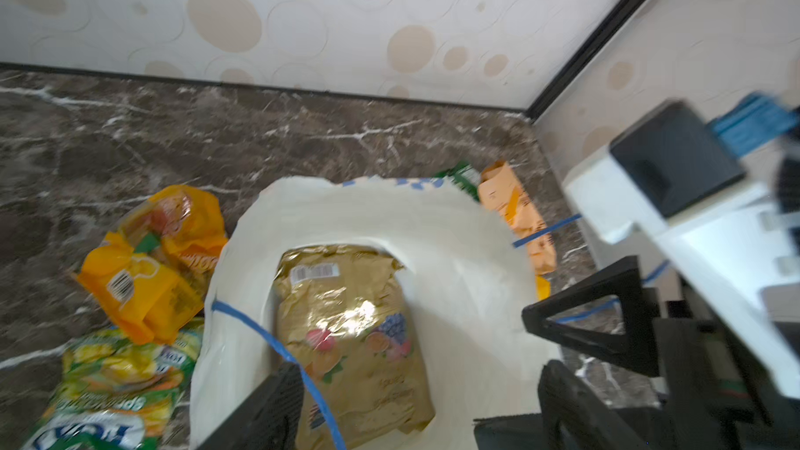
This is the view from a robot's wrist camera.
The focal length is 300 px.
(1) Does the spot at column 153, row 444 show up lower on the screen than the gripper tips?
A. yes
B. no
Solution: A.
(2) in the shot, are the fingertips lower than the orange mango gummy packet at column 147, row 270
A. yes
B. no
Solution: A.
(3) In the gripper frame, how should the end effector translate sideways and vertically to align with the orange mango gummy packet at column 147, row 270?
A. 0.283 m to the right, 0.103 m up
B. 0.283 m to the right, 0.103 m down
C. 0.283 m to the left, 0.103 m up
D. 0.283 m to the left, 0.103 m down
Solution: D.
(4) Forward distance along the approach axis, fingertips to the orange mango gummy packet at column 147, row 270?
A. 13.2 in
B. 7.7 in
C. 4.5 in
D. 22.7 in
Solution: B.
